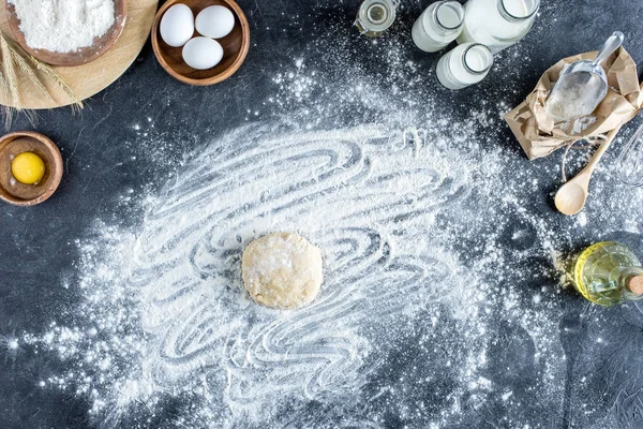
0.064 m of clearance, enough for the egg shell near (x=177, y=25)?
Yes.
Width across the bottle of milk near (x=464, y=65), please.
0.057 m.
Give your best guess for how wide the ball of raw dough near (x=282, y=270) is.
0.116 m.
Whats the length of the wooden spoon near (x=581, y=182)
0.150 m.
